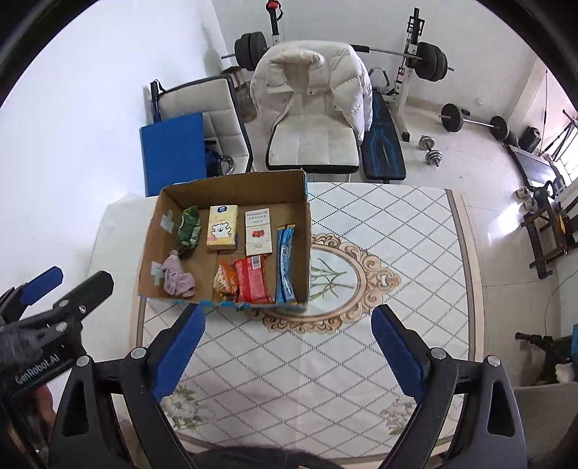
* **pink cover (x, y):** not visible
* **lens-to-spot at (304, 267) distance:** 17.6 inches
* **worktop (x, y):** (379, 223)
